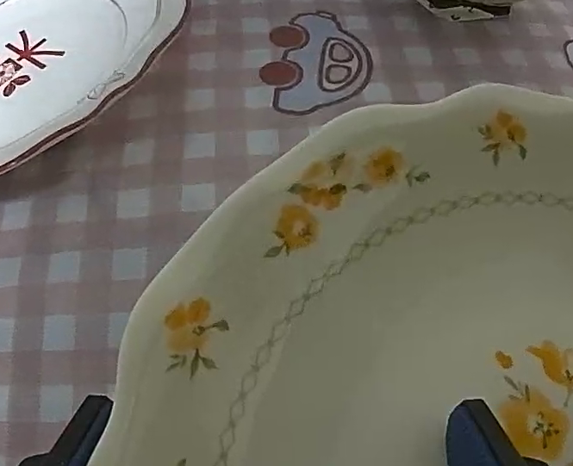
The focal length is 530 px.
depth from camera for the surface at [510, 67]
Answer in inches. 9 in or so.
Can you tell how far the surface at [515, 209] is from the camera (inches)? The surface at [515, 209] sits about 5 in away.
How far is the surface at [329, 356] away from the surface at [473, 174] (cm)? I'd say 6 cm.
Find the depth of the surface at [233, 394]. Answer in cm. Close to 11 cm.
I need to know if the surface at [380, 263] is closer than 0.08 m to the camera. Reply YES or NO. NO.
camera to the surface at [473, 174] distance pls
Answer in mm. Close to 136 mm.
